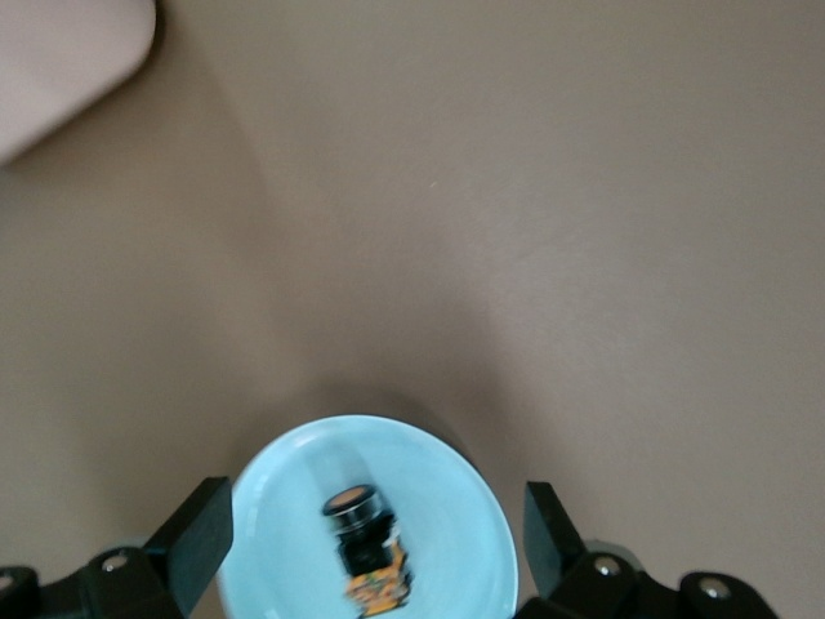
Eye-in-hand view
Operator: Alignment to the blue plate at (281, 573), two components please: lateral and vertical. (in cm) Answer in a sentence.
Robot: The move is 7.4 cm to the left and 12.5 cm down.
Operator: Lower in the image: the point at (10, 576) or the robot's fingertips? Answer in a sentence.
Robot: In the image, the point at (10, 576) appears lower than the robot's fingertips.
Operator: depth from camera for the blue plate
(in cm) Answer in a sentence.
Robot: The depth is 31.7 cm.
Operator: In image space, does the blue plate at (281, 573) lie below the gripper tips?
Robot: Yes.
